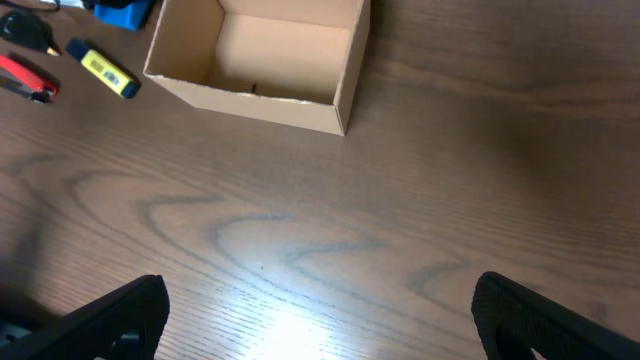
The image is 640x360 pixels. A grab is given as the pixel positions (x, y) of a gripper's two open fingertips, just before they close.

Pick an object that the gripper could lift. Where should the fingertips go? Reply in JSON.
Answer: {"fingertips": [[95, 83], [116, 55]]}

